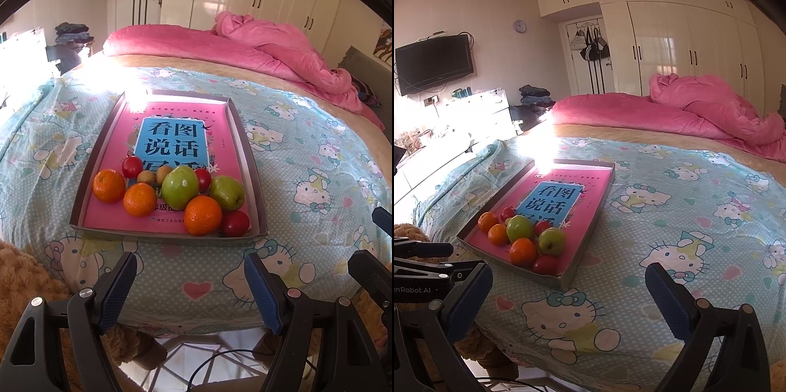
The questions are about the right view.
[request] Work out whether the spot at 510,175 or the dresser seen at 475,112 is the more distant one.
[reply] The dresser seen at 475,112.
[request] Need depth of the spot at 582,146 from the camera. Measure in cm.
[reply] About 61.3 centimeters.
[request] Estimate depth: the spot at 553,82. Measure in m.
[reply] About 2.638 meters.
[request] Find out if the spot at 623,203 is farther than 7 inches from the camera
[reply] Yes.
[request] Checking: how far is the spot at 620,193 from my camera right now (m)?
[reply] About 0.387 meters.
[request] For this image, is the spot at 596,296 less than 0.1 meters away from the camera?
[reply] No.
